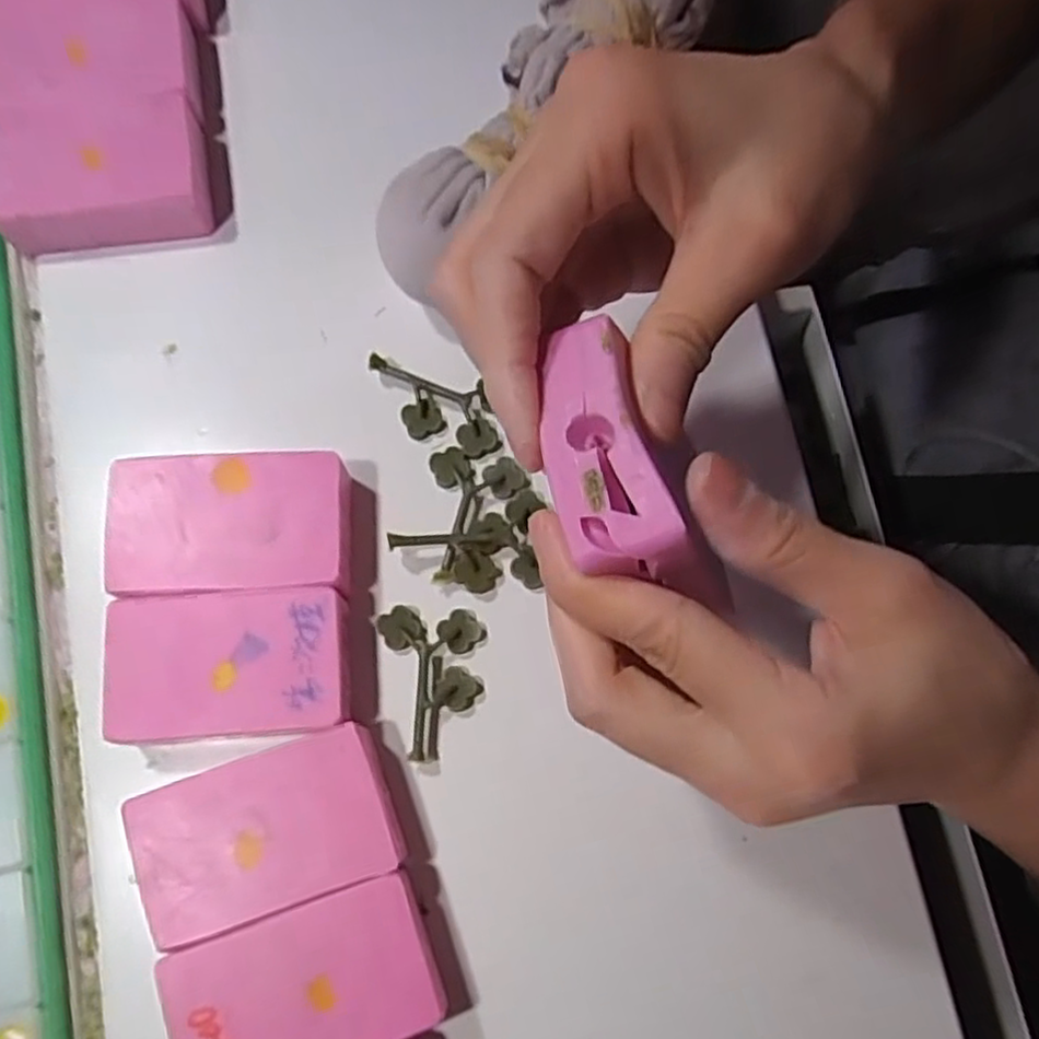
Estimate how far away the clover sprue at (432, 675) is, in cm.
24.4
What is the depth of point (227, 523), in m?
0.232
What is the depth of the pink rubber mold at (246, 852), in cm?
22.5
